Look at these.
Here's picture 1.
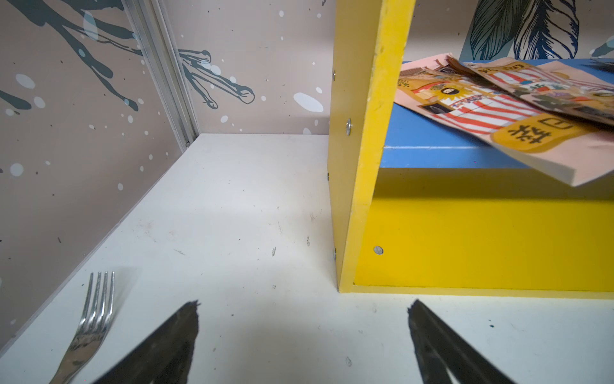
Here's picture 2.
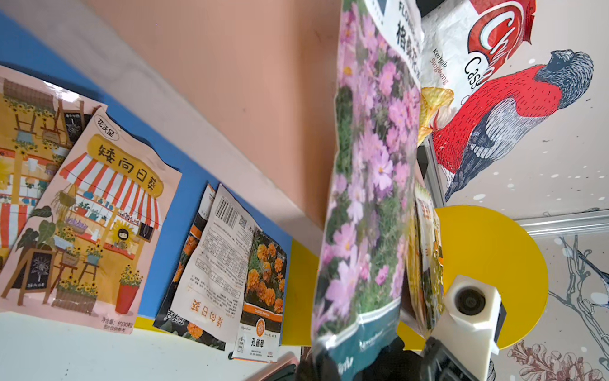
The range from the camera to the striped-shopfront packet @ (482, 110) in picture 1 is 5.2 inches.
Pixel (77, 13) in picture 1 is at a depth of 10.9 inches.
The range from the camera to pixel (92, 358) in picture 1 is 6.6 inches.
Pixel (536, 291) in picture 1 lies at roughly 7.5 inches from the camera.
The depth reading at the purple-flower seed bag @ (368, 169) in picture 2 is 4.3 inches.
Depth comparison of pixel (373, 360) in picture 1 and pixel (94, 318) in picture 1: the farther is pixel (94, 318) in picture 1.
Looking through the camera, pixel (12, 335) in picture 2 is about 13.0 inches away.
